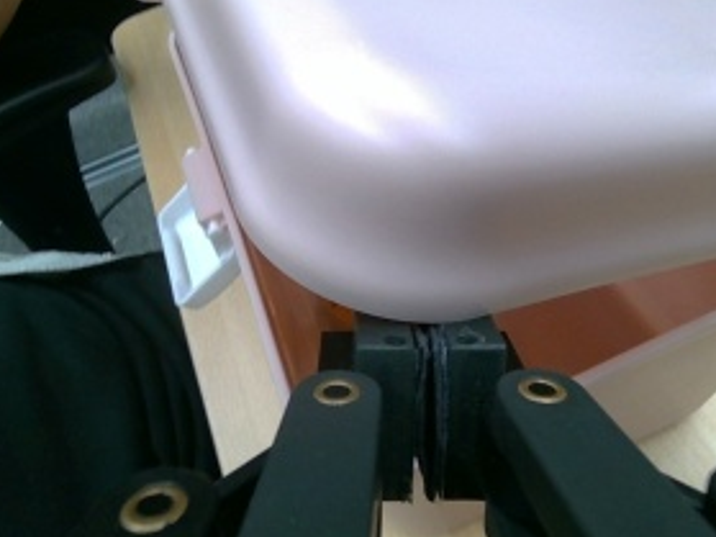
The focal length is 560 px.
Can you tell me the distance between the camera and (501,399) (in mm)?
69

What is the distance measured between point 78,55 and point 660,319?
42.4 cm

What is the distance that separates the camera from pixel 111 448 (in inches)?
10.22

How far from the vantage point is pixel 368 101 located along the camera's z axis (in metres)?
0.072

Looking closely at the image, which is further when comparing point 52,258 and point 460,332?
point 52,258

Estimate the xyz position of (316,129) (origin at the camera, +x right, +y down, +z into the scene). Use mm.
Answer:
(-5, -18, 73)

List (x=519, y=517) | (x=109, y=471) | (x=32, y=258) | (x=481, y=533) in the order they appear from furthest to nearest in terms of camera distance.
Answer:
1. (x=32, y=258)
2. (x=109, y=471)
3. (x=481, y=533)
4. (x=519, y=517)

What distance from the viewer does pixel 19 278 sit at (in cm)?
32.7

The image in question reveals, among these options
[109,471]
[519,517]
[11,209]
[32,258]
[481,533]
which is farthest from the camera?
[11,209]

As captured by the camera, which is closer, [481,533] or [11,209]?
[481,533]

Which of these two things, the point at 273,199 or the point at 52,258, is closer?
the point at 273,199

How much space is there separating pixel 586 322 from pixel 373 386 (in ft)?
0.713

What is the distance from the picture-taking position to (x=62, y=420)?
25.5 centimetres

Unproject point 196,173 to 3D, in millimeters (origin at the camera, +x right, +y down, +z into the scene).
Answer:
(-53, -31, 182)

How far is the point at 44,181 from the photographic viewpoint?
17.43 inches

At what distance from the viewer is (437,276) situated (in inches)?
3.08

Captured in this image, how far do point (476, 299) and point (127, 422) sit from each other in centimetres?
24.0

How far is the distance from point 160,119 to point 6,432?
0.255m

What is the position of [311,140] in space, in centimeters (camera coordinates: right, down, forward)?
(-0.6, -1.7, 7.4)

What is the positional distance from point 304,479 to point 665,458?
22.2 cm

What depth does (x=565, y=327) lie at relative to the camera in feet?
0.856

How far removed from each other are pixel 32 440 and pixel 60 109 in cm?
26.2

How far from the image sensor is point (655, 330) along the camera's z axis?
25.2cm
